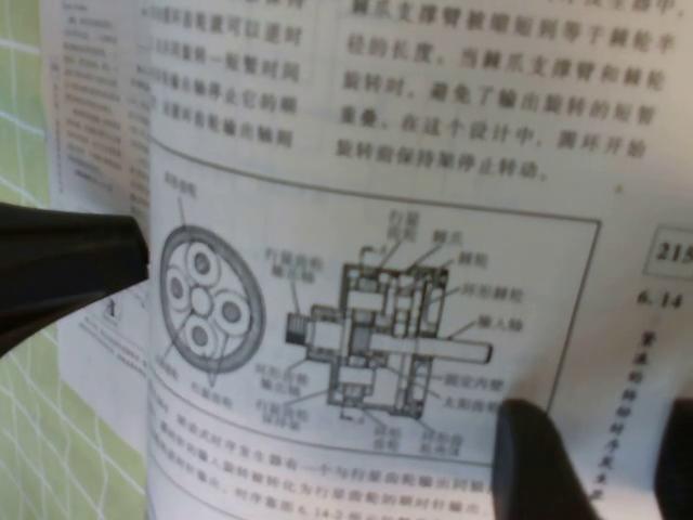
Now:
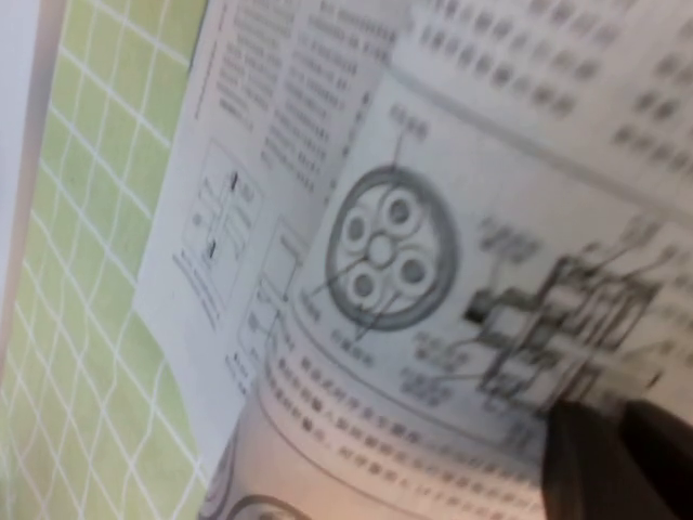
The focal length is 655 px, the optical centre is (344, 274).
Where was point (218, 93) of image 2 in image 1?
[71, 165]
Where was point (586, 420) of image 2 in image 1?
on the gripper
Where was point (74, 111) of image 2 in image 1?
out of view
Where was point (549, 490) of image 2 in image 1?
on the gripper
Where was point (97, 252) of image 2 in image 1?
hidden
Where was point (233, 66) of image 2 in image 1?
[76, 136]
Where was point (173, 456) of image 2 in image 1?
[129, 495]
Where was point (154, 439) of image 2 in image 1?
[110, 484]
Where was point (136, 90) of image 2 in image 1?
[13, 171]
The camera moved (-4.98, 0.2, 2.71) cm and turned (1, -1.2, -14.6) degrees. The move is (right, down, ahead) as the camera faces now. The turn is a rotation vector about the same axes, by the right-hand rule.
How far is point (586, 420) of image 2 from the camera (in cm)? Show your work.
Match in image 1: it moves with the camera, so can't triangulate
Estimated depth ~ 10.6 cm
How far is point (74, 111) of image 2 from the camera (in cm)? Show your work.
Match in image 1: out of view, so can't triangulate
Estimated depth ~ 43.6 cm
